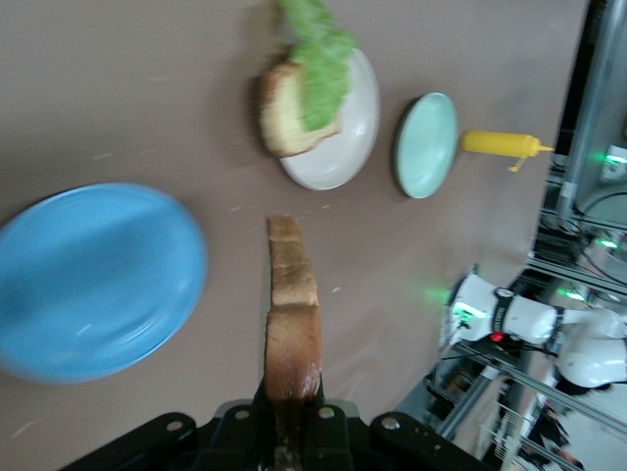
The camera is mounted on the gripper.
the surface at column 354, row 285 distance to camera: 73.2 centimetres
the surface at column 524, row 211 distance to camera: 144.1 centimetres
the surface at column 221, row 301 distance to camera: 51.2 centimetres
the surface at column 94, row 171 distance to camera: 35.7 centimetres
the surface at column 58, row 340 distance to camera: 36.8 centimetres
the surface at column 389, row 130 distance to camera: 67.2 centimetres
